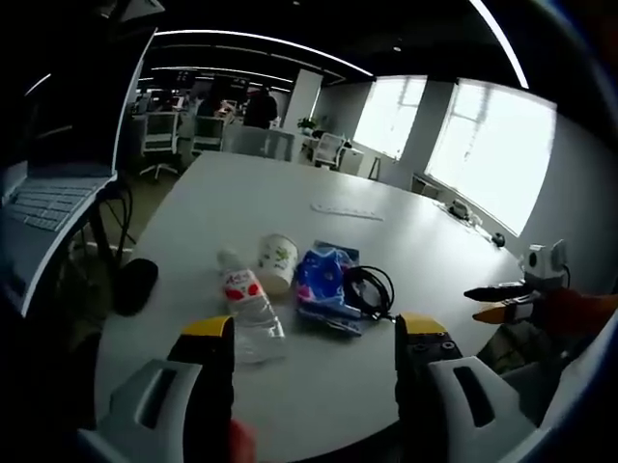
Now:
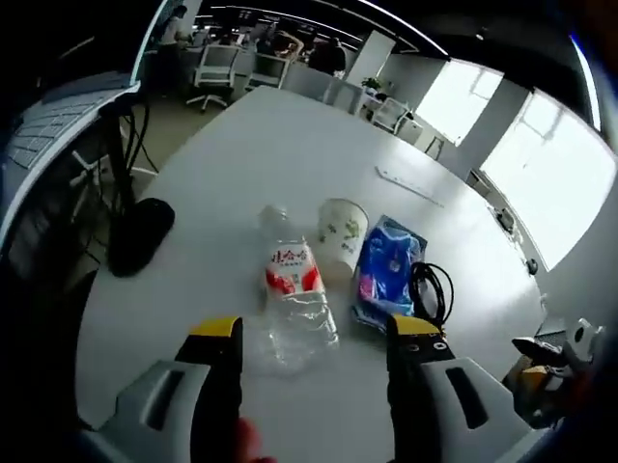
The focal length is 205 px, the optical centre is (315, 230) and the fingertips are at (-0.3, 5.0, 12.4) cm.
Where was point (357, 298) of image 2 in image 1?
[298, 302]
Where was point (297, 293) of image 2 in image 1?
[246, 299]
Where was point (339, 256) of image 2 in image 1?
[274, 273]
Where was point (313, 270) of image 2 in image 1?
[255, 283]
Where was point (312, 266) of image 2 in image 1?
[254, 281]
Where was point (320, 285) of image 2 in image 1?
[261, 292]
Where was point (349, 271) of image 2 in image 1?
[285, 283]
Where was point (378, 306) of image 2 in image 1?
[315, 304]
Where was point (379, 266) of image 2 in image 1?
[316, 278]
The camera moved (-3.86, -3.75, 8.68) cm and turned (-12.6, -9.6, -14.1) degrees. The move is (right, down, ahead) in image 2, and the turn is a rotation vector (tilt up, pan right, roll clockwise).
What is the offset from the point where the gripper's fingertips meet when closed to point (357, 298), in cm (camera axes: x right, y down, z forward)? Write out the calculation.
Match in image 1: (298, 302)
Lens distortion: small
Corrected for the turn = (298, 302) rotated by (12.6, 9.6, 14.1) degrees = (321, 253)
Parallax in y = 253 - 298 = -45 px
Pixels from centre = 253 - 230 = 23 px
Depth = (focal length * move down - pixels from centre * move ahead) / parallax = (205 * (-3.75) - 23 * 8.68) / (-45) = (-768.75 - 199.64) / (-45) = -968.39 / (-45) = 21.5 cm
Right of the camera ~ 4.7 cm
Down from the camera ~ 7.6 cm
From the fingertips = (right, down, depth) - fingertips = (4.7, 7.6, 21.5) - (-0.3, 5.0, 12.4) = (5.0, 2.6, 9.1) cm
Between the fingers? no
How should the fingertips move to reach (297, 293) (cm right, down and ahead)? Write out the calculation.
Match in image 1: (246, 299)
Lens distortion: small
Corrected for the turn = (246, 299) rotated by (12.6, 9.6, 14.1) degrees = (276, 237)
Parallax in y = 237 - 293 = -56 px
Pixels from centre = 237 - 230 = 7 px
Depth = (focal length * move down - pixels from centre * move ahead) / parallax = (205 * (-3.75) - 7 * 8.68) / (-56) = (-768.75 - 60.76) / (-56) = -829.51 / (-56) = 14.8 cm
Right of the camera ~ -1.3 cm
Down from the camera ~ 4.8 cm
From the fingertips = (right, down, depth) - fingertips = (-1.3, 4.8, 14.8) - (-0.3, 5.0, 12.4) = (-1.0, -0.2, 2.4) cm
Between the fingers? no
